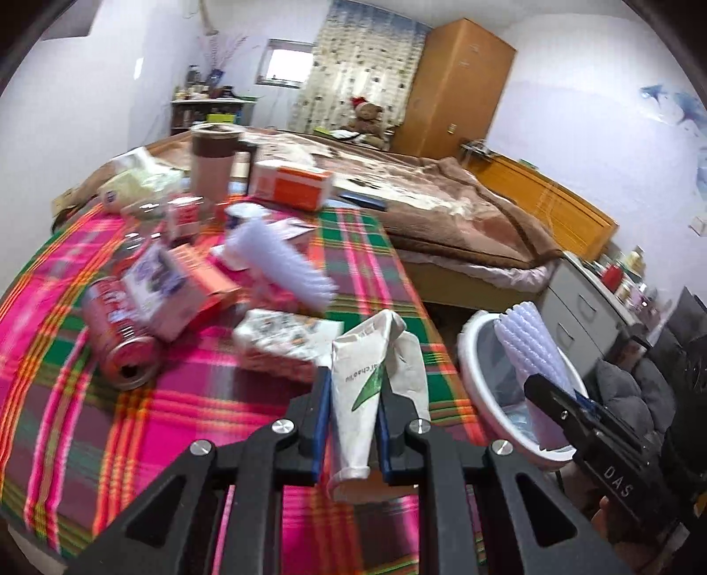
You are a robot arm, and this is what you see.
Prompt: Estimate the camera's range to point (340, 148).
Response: 5.0 feet

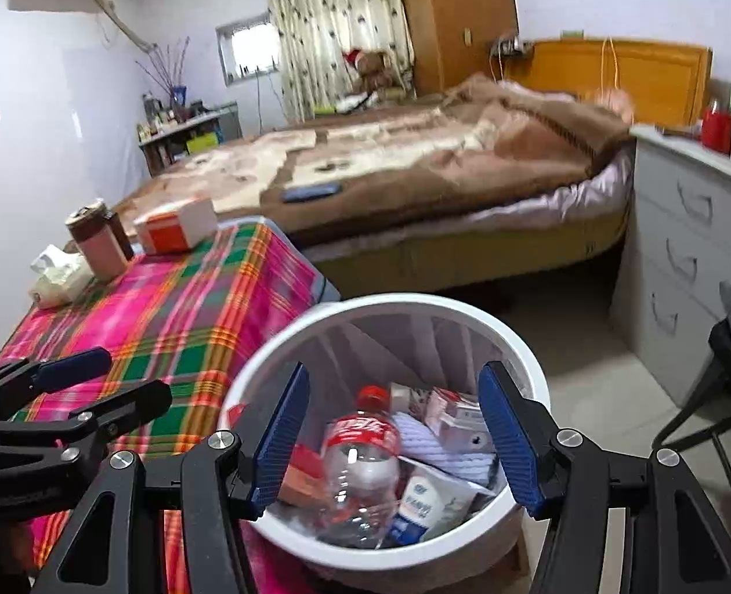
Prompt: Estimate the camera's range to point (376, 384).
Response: 1.2 feet

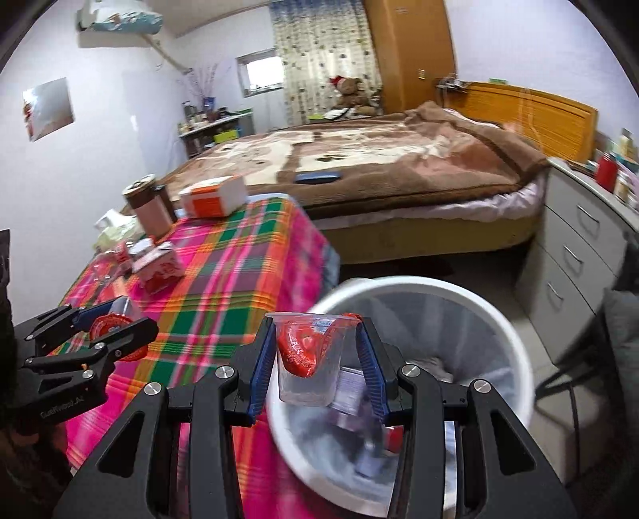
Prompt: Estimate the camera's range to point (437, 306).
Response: 0.8 feet

